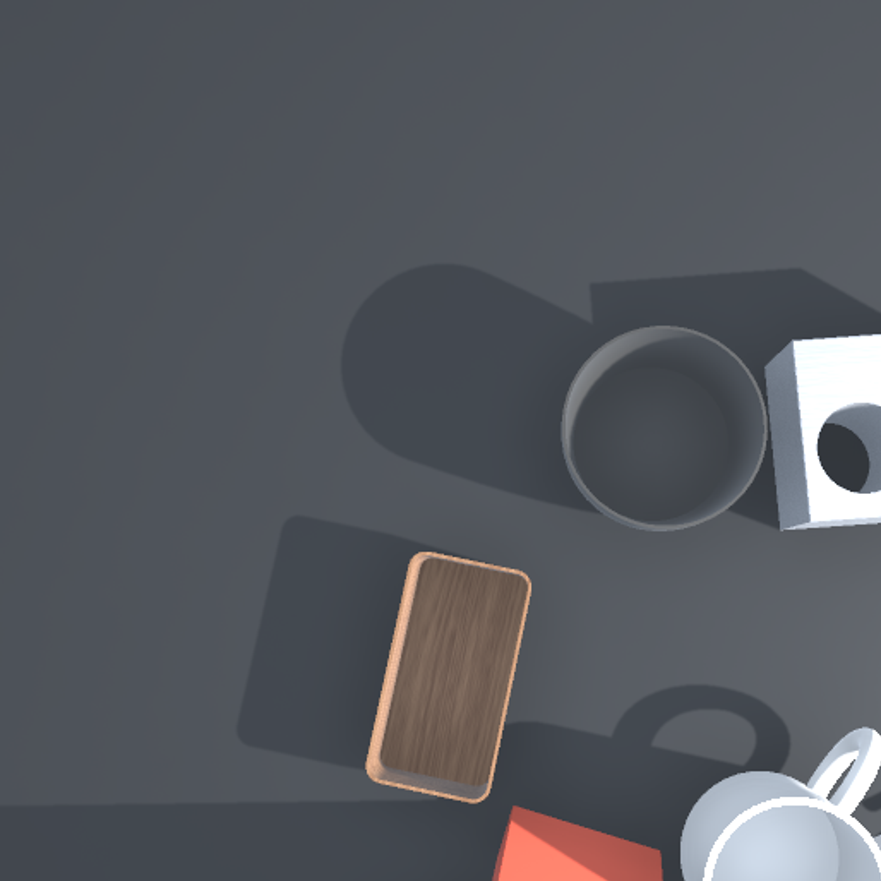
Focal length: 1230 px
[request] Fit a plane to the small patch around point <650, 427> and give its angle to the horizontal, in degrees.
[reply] approximately 0°
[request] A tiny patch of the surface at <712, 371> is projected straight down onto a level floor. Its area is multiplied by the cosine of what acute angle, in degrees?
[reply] approximately 83°
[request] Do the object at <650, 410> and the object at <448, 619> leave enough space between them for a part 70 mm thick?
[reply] no
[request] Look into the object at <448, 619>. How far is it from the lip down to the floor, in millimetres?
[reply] approximately 39 mm
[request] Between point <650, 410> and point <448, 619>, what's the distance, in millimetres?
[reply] approximately 139 mm
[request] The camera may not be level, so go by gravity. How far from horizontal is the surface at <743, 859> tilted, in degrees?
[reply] approximately 0°
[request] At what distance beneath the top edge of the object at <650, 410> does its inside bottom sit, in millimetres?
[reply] approximately 59 mm
